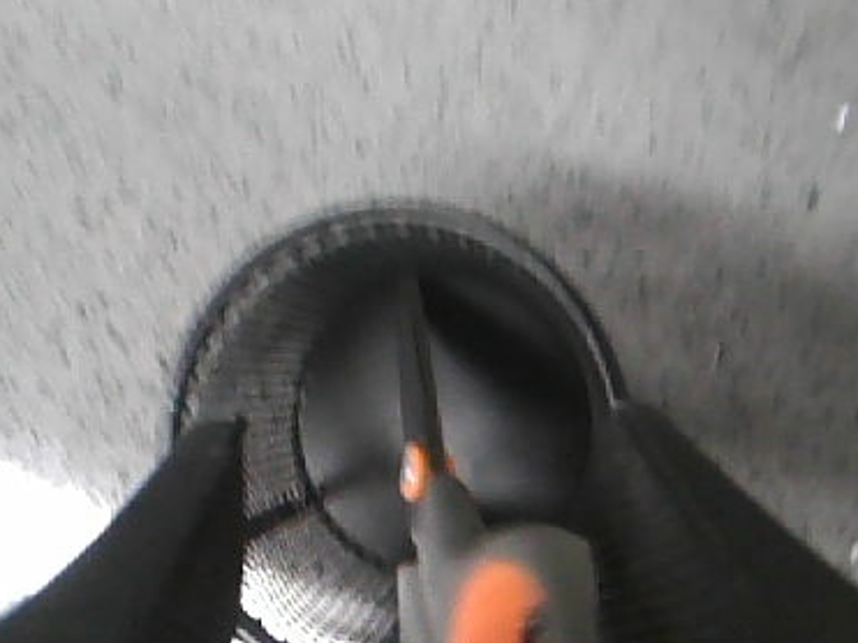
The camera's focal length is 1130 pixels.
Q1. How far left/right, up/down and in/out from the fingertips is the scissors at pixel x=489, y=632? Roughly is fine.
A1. Right: 5 mm, then down: 6 mm, then back: 13 mm

